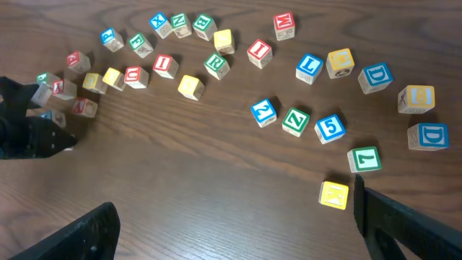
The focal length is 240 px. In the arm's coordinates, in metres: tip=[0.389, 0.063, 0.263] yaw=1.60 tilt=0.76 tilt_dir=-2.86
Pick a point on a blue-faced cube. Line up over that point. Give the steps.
Blue-faced cube: pixel (262, 109)
Where the gripper would land: (270, 205)
Gap right in the image: about -0.005 m
Gap up in the image: about 0.138 m
Image right, in the arm's axes = (cos(yaw), sin(yaw)) = (cos(1.60), sin(1.60)) = (-0.029, 1.000)
Image up, in the arm's axes = (-sin(yaw), cos(yaw)) = (-1.000, -0.029)
Move = gap right * image right + gap up * image up = -0.005 * (-0.029, 1.000) + 0.138 * (-1.000, -0.029) = (-0.138, -0.009) m
Goal = tip + move = (0.389, 0.063) + (-0.138, -0.009) = (0.251, 0.054) m
Length of the move = sqrt((-0.138)^2 + (-0.009)^2) = 0.138 m
Lined up before the move (within 0.02 m)? 0.138 >= 0.02, so no
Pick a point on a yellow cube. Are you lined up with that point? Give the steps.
Yellow cube: pixel (334, 191)
Where the gripper would land: (270, 205)
Gap right in the image: about 0.086 m
Gap up in the image: about 0.020 m
Image right, in the arm's axes = (cos(yaw), sin(yaw)) = (cos(1.60), sin(1.60)) = (-0.029, 1.000)
Image up, in the arm's axes = (-sin(yaw), cos(yaw)) = (-1.000, -0.029)
Move = gap right * image right + gap up * image up = 0.086 * (-0.029, 1.000) + 0.020 * (-1.000, -0.029) = (-0.022, 0.085) m
Goal = tip + move = (0.389, 0.063) + (-0.022, 0.085) = (0.367, 0.148) m
Length of the move = sqrt((-0.022)^2 + 0.085^2) = 0.088 m
Lined up (within 0.02 m)? 0.088 >= 0.02, so no
